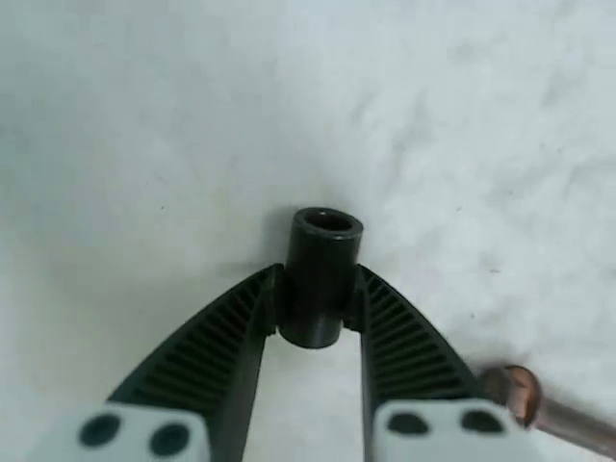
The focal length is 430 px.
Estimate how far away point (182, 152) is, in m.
0.14
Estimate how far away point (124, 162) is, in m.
0.14
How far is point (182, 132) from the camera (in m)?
0.14
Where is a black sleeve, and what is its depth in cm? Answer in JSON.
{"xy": [321, 255], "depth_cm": 12.2}
